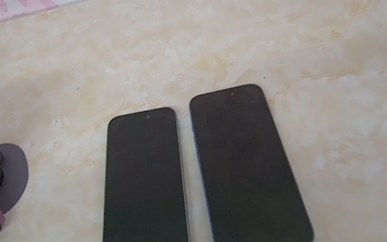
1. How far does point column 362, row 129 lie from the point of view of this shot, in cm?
Around 30.6 centimetres.
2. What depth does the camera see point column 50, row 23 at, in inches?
Around 17.8 inches.
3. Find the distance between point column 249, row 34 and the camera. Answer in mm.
Around 387 millimetres.
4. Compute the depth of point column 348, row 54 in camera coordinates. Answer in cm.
Around 35.4 centimetres.
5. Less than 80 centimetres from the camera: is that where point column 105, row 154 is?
Yep.
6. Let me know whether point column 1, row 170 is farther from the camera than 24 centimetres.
Yep.
